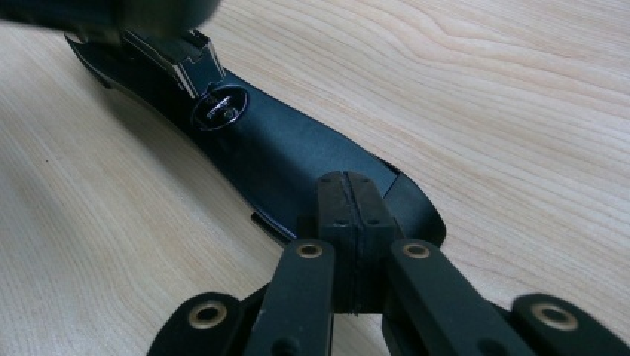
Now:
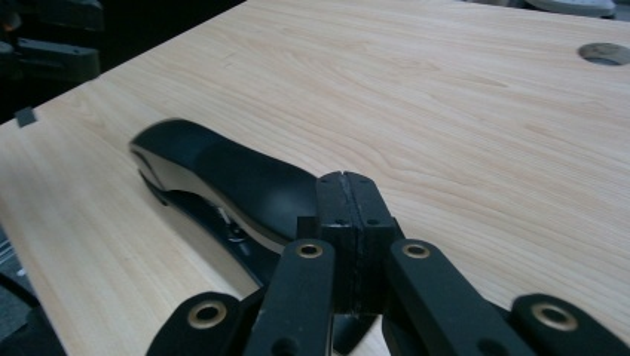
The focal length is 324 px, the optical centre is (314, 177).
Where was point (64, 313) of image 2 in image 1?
out of view
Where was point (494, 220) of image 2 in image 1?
[621, 107]
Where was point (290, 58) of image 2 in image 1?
out of view
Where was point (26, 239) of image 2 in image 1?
out of view
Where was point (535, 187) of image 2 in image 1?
out of view
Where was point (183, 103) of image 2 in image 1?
out of view
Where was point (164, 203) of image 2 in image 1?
[106, 85]
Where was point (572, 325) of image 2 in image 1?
on the gripper
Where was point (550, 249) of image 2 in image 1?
out of view
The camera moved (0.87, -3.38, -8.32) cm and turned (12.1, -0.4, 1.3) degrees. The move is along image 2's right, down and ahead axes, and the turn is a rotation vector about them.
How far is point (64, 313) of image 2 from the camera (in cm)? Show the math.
Same point in image 1: out of view, so can't triangulate
Estimated depth ≈ 22.2 cm
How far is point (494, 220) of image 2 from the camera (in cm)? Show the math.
Same point in image 1: (621, 107)
Lens distortion: small
Without the rotation = (621, 107) rotated by (-12.1, 0.4, -1.3) degrees = (617, 169)
Shift in x = 617 - 494 = 123 px
Pixels from centre = 617 - 314 = 303 px
Depth = (focal length × move right - pixels from centre × move ahead) / shift = (324 × 0.87 - 303 × (-8.32)) / 123 = (281.88 - (-2520.96)) / 123 = 2802.84 / 123 = 22.8 cm
